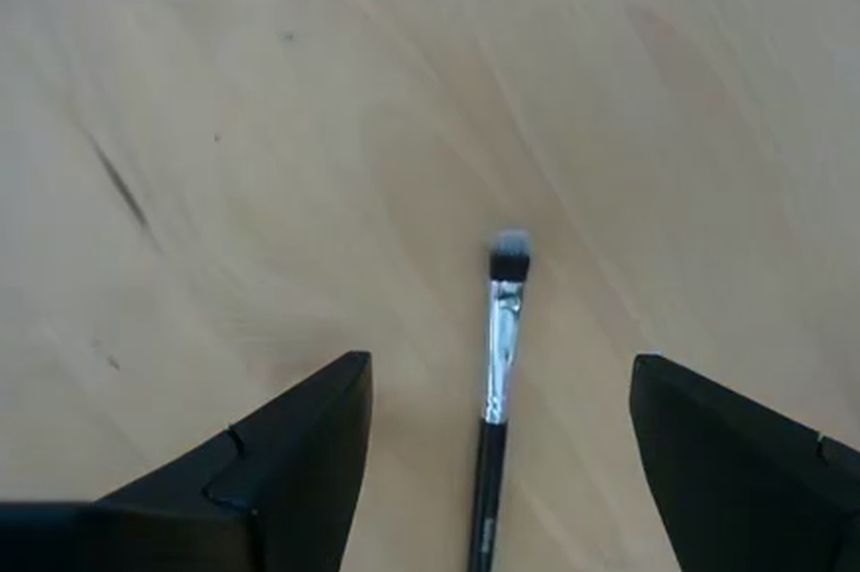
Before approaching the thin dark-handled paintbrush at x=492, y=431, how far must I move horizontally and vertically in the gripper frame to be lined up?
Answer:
0.5 cm to the right, then 5.0 cm down
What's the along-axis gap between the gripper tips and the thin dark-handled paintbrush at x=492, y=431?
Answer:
5.9 cm
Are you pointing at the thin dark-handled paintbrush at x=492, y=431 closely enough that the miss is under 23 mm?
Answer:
No
